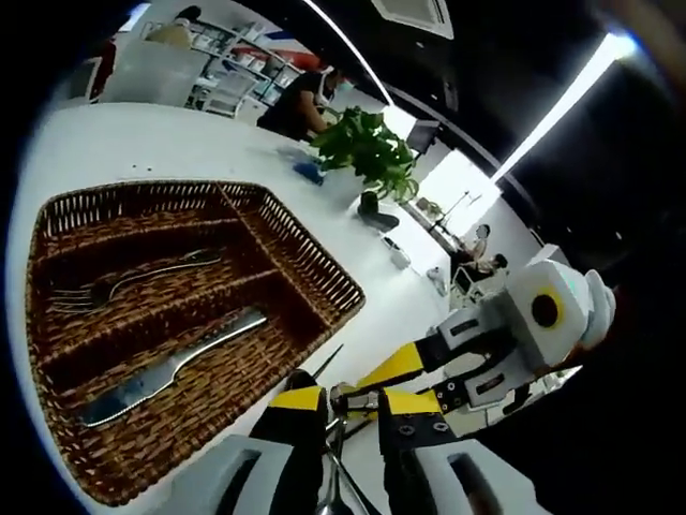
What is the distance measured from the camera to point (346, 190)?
2.194 feet

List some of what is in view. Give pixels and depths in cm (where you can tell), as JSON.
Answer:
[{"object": "wicker tray", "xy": [322, 275], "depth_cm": 31.5}, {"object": "knife", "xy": [173, 370], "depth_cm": 11.8}, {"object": "fork", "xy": [129, 281]}, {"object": "potted plant", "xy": [370, 150], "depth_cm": 56.5}]

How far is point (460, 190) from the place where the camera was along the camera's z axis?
4.078 m

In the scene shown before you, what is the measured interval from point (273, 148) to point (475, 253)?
2.881 metres

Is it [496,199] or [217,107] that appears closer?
[217,107]

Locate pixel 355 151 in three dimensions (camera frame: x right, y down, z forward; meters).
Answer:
(0.001, -0.351, 0.571)

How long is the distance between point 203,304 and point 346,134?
590 mm

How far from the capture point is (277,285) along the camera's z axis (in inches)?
9.11

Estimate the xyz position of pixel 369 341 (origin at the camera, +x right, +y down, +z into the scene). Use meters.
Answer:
(0.020, 0.094, 0.317)

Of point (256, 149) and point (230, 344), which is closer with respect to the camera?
point (230, 344)

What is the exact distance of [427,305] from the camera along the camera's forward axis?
1.888ft

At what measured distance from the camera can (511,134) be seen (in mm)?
2358

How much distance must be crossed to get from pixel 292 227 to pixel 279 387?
0.224m

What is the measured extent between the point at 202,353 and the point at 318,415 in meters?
0.133

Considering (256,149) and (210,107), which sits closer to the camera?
(256,149)

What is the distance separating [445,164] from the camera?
4098 mm

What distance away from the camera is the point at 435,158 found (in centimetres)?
417.0

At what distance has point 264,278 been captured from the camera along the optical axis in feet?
0.686
